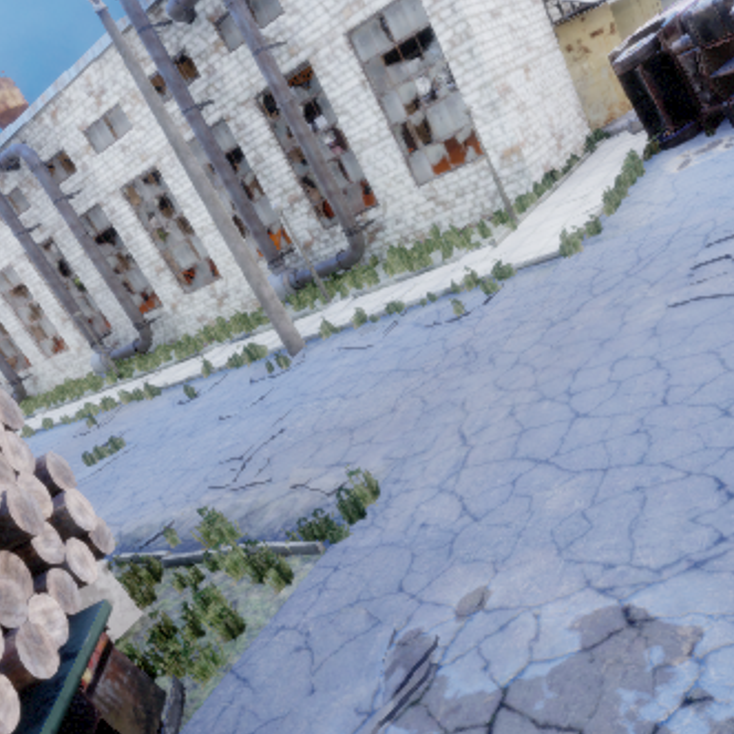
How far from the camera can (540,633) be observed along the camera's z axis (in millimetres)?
4916

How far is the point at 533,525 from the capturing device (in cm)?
619

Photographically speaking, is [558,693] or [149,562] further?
[149,562]

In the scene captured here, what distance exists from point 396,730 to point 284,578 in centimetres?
289

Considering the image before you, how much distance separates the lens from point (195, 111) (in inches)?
1032

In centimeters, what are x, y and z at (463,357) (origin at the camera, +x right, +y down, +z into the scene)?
(161, -13, 1153)

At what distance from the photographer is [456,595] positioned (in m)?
5.82

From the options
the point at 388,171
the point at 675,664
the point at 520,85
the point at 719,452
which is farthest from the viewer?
the point at 388,171

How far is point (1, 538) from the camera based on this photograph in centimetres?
428

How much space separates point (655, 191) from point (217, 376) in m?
12.7

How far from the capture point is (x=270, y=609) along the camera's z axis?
7.20 metres

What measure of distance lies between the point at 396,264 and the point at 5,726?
1921 cm

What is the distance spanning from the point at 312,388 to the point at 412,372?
303cm

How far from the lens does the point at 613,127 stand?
26.7 meters

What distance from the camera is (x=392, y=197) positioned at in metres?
25.0

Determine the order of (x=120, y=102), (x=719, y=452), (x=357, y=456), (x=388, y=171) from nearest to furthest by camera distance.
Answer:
(x=719, y=452) < (x=357, y=456) < (x=388, y=171) < (x=120, y=102)

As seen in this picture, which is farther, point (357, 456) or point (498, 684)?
point (357, 456)

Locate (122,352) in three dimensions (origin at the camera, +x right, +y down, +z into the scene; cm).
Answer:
(-1165, -56, 3545)

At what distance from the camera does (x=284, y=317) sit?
18.1m

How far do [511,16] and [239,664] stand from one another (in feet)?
74.1

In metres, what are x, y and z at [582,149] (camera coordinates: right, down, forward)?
(7.71, -7.63, 25.06)

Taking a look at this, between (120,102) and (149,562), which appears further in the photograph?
(120,102)

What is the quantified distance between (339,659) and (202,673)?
1566 mm
